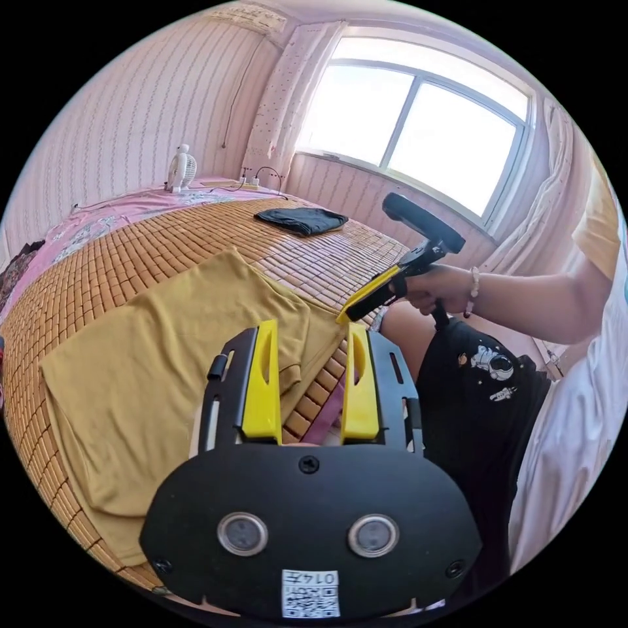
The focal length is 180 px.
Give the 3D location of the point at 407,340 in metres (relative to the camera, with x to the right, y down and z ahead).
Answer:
(0.165, 0.039, 0.314)

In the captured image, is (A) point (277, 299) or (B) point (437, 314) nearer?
(B) point (437, 314)

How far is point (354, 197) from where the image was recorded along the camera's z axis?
1.371 metres

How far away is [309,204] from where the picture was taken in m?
1.020

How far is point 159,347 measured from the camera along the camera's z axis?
193 mm

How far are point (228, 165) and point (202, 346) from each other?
2.228 meters

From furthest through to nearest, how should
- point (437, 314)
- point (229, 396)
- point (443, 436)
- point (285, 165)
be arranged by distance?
point (285, 165) → point (437, 314) → point (443, 436) → point (229, 396)

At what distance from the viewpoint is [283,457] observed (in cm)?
4.7

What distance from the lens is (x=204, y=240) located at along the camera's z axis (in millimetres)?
421

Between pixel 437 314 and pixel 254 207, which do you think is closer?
pixel 437 314

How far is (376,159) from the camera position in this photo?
3.943 ft

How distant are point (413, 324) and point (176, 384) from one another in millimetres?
383

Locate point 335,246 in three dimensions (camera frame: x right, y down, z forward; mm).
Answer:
(60, -246, 591)

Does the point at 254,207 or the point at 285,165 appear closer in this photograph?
the point at 254,207

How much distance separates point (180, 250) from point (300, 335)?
37.8cm

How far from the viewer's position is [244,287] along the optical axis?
314 millimetres

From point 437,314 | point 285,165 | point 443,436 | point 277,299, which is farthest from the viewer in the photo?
point 285,165

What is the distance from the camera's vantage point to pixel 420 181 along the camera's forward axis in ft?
3.669

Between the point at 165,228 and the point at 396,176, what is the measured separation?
163.9 centimetres

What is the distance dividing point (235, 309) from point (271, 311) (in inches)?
2.33

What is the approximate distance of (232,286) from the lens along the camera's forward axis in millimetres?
308

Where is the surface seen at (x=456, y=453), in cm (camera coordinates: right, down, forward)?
(19.5, 18.7, 17.1)

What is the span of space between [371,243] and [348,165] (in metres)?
1.102
